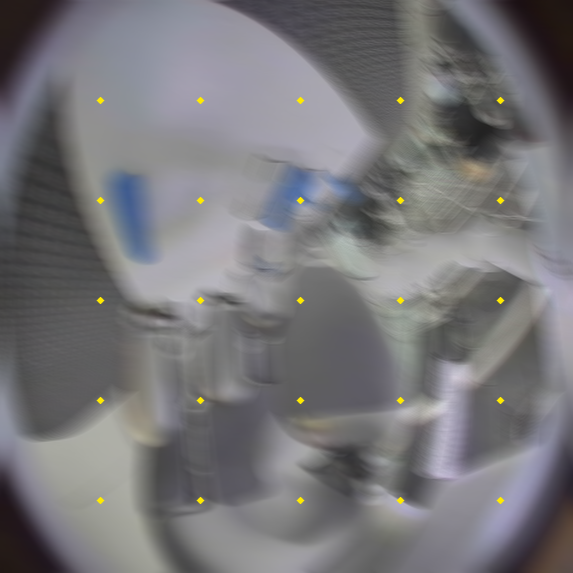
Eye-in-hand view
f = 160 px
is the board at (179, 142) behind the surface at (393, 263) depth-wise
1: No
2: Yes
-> 1
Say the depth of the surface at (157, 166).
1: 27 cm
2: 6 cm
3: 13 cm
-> 2
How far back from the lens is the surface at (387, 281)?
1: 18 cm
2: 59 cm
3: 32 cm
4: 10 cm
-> 3
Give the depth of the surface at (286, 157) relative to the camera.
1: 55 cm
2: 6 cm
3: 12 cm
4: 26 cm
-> 3
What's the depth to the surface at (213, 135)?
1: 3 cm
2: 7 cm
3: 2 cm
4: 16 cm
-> 2
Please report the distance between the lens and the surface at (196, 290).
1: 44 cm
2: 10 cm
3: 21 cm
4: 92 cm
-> 3
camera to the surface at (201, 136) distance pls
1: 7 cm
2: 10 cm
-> 1
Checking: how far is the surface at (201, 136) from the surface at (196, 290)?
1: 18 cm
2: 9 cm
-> 1
